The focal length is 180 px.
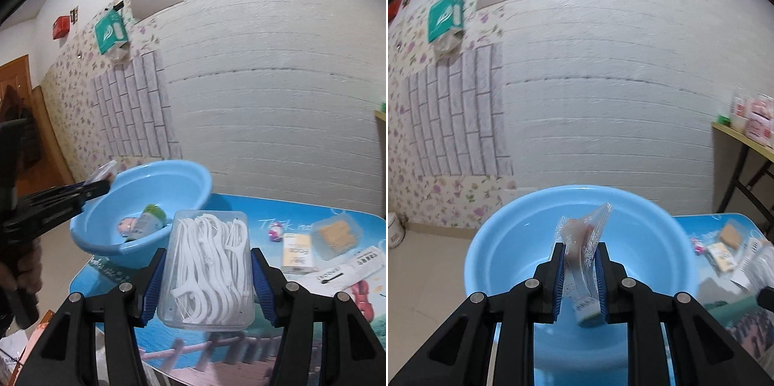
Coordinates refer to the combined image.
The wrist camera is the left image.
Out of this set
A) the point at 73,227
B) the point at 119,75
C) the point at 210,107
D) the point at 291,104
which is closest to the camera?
the point at 73,227

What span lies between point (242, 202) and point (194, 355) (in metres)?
0.30

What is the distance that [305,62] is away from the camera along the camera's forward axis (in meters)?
0.43

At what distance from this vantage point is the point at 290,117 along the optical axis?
58.5 centimetres

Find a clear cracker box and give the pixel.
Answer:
(334, 234)

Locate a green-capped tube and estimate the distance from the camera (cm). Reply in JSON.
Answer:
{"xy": [151, 220], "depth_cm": 30.3}

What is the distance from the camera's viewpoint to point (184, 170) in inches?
14.18

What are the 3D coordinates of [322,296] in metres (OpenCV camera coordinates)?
(0.060, 0.048, 0.058)

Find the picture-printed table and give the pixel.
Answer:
[385, 320]

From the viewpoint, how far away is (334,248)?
0.21 meters

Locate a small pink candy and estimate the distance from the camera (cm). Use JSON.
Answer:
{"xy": [275, 232], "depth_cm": 26.3}

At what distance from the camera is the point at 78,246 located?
0.695 ft

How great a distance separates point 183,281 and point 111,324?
0.178 ft

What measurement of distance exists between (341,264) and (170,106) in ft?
2.88

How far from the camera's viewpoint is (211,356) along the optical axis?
0.14m

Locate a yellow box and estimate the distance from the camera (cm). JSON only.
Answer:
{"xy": [296, 252], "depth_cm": 21.4}

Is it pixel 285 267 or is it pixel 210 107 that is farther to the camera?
pixel 210 107

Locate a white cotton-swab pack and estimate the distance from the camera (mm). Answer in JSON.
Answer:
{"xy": [352, 267], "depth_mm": 163}

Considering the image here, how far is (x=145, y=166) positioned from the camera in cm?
39.8

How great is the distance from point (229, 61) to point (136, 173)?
568 millimetres

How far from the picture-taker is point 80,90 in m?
1.01

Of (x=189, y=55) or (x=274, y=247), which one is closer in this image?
(x=274, y=247)

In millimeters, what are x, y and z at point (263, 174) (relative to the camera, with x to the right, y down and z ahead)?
(322, -88, 783)
